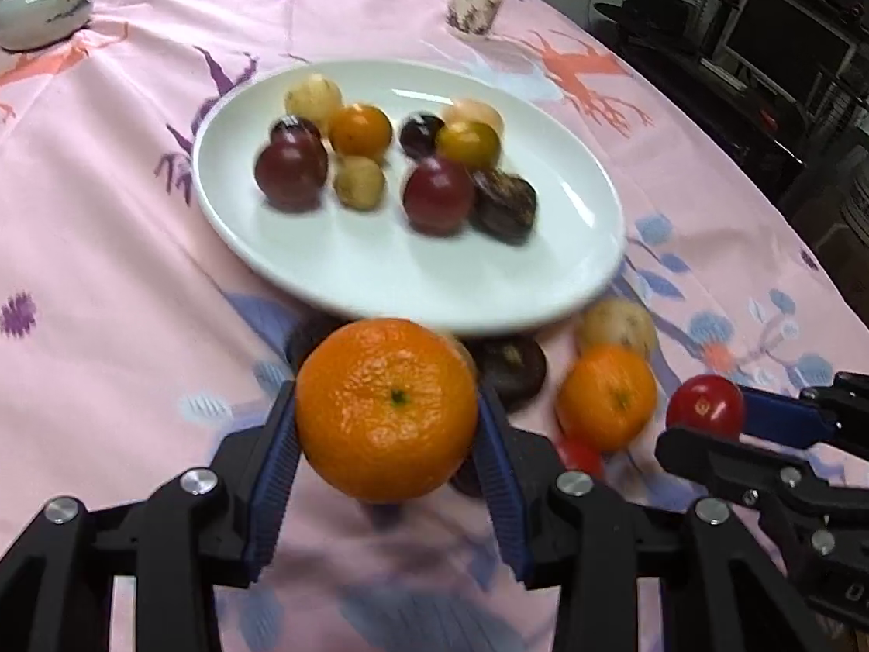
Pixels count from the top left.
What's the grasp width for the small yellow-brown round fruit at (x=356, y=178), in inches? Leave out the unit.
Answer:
1.1
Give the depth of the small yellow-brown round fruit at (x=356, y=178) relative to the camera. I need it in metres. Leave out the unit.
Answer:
0.254
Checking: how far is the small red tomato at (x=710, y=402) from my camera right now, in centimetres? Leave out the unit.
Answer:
12.6
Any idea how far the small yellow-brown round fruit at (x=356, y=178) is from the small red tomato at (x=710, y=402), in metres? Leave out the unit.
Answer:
0.200
